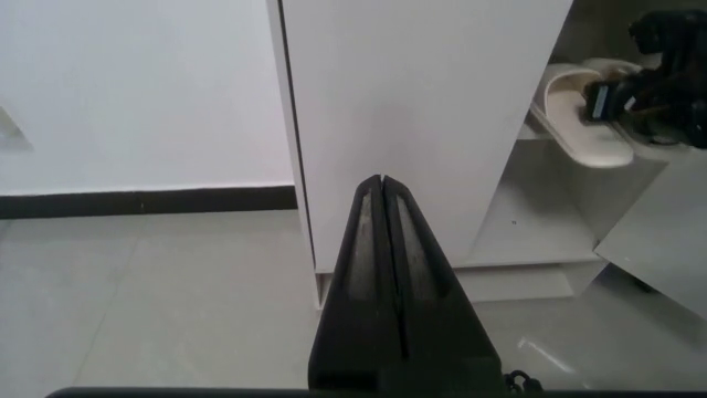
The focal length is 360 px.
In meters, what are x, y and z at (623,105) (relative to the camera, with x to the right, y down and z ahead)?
(0.247, -0.088, 0.323)

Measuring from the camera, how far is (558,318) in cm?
55.8

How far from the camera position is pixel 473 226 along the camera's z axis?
1.377ft

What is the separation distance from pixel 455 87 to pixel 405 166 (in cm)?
8.7

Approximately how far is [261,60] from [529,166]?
0.44 m

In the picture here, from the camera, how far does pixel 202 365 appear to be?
509 mm

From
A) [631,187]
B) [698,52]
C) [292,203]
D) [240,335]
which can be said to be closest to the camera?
[698,52]

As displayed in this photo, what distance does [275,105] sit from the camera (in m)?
0.54

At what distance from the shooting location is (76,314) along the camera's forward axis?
55.5 centimetres

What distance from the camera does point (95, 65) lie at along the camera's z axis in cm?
48.5

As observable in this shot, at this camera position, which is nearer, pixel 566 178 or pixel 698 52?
pixel 698 52

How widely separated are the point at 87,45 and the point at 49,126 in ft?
0.54

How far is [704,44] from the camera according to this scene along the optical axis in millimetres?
255

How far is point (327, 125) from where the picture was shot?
30.6 cm

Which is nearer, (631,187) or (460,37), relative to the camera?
(460,37)

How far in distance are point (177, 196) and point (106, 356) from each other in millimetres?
267

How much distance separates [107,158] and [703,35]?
0.73 m

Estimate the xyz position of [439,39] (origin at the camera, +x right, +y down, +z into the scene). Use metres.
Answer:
(0.064, -0.118, 0.260)

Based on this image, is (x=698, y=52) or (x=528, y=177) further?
(x=528, y=177)

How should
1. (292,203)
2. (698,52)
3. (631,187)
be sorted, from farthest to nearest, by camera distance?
(292,203) > (631,187) > (698,52)

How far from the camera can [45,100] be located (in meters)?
0.51

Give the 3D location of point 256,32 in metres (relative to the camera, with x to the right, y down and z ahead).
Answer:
(-0.122, -0.220, 0.465)

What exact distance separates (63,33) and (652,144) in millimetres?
671
